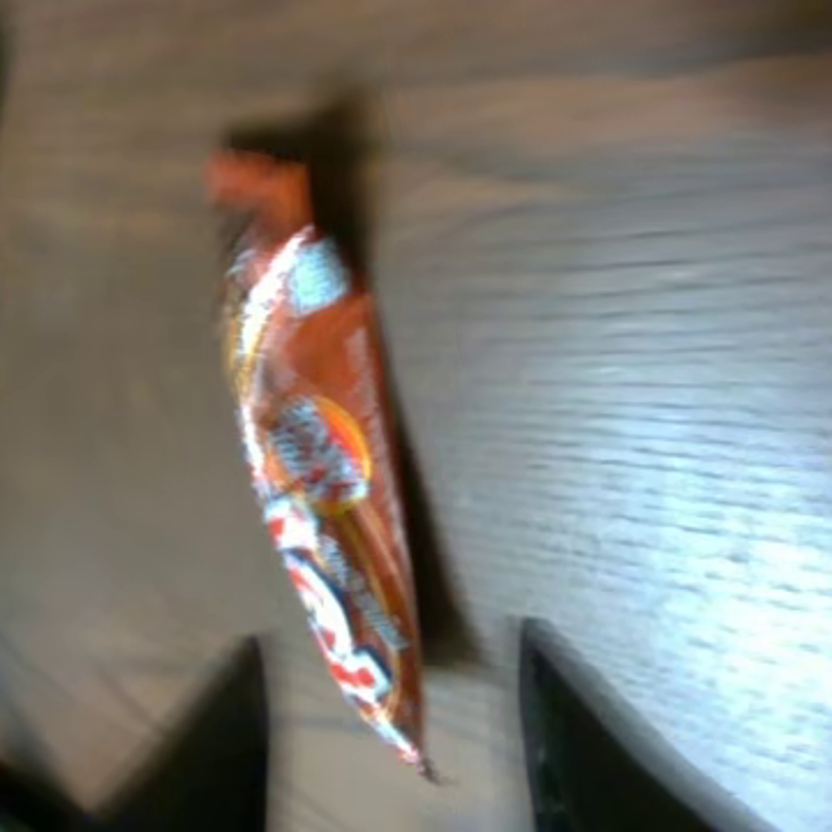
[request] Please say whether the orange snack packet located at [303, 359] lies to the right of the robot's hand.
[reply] nope
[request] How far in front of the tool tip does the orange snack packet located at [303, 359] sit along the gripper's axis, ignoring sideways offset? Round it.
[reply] about 0.10 m
